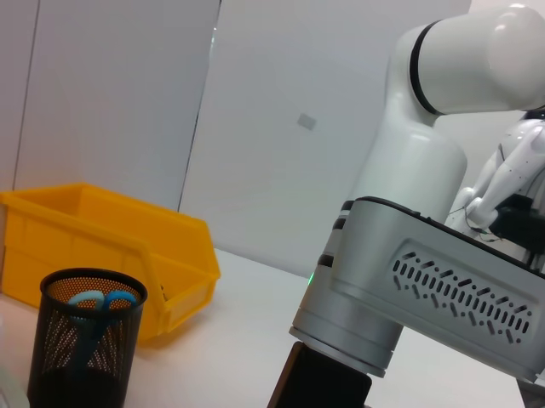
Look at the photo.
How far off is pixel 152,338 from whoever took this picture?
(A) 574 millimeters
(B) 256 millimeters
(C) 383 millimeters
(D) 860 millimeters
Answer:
A
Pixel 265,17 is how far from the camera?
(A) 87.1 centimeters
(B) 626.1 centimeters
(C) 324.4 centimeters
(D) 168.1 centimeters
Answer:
A
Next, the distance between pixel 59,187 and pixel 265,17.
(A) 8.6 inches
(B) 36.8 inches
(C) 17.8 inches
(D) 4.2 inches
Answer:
C
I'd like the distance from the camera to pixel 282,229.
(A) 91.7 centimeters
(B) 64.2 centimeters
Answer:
A
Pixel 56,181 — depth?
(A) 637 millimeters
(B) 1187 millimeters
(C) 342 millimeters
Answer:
A
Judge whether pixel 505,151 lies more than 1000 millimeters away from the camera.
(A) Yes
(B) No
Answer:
A
